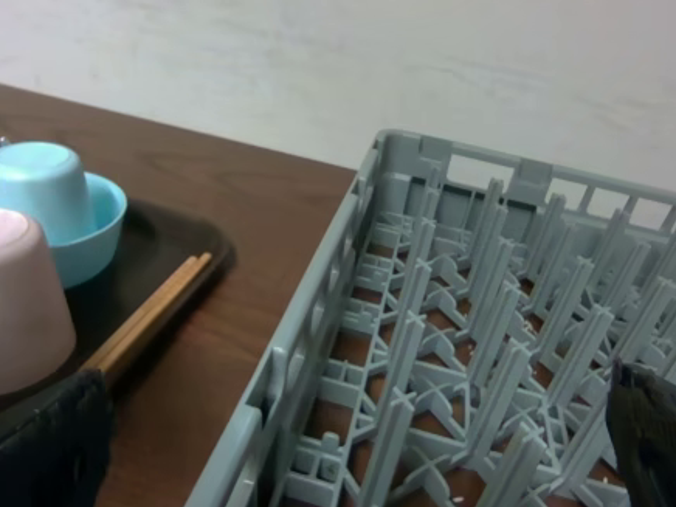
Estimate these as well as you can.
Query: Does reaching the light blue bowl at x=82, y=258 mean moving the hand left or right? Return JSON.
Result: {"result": "left"}
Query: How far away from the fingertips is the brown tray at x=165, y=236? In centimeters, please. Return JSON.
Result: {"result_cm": 37.1}
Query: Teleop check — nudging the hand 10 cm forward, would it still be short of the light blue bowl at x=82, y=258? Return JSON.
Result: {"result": true}
